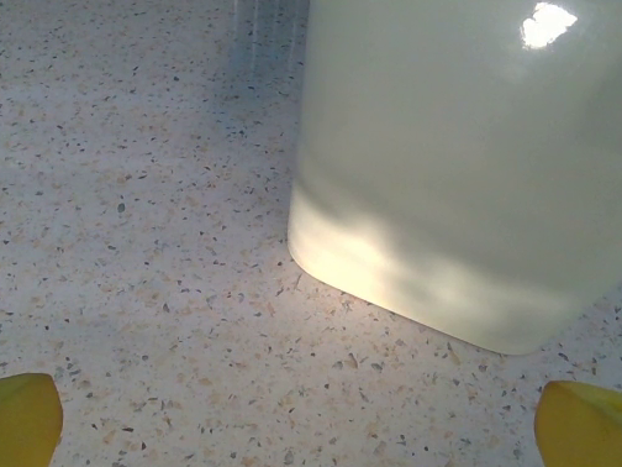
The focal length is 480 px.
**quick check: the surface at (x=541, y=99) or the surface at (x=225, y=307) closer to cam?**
the surface at (x=541, y=99)

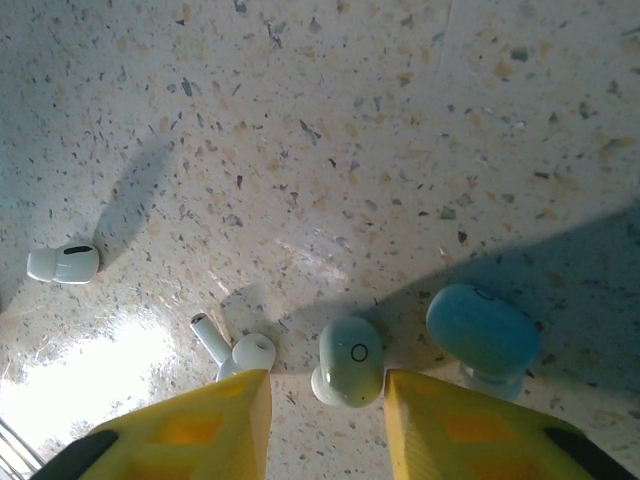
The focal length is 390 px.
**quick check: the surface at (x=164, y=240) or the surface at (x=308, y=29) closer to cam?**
the surface at (x=308, y=29)

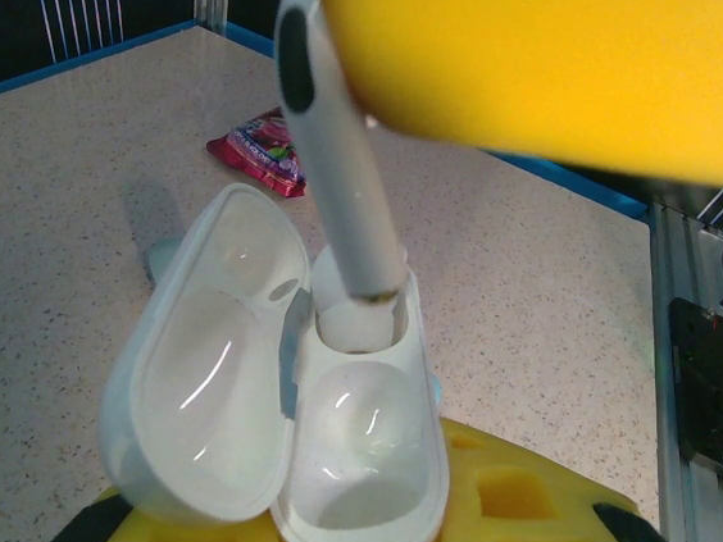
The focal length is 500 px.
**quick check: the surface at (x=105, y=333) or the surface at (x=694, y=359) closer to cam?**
the surface at (x=105, y=333)

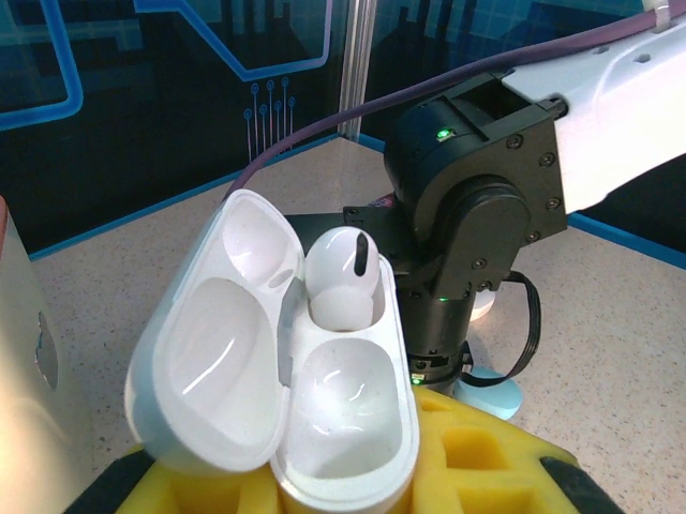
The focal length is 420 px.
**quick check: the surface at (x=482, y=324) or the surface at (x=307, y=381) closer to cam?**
the surface at (x=307, y=381)

